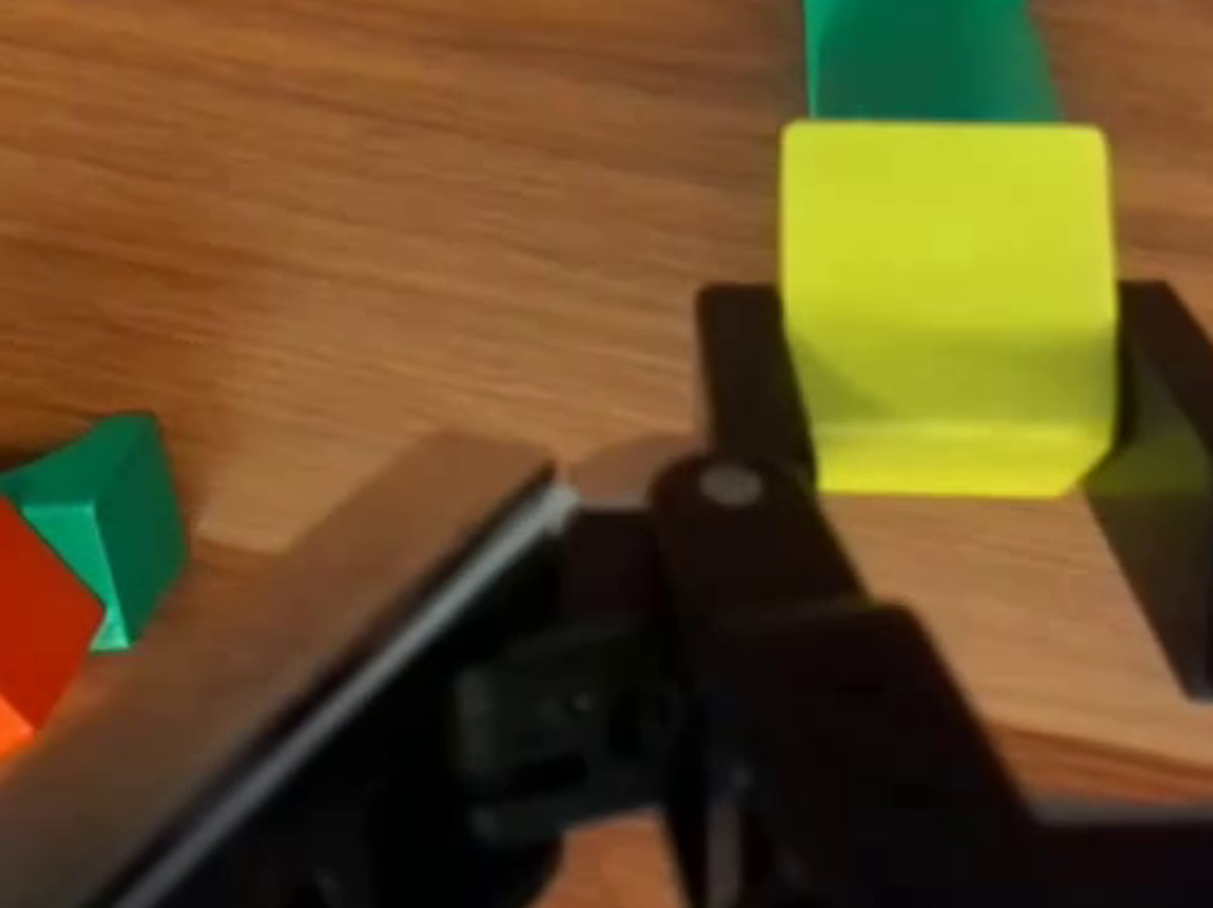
the yellow block how wide
Reply in plain English. -> The real-world width of the yellow block is close to 3.0 centimeters.
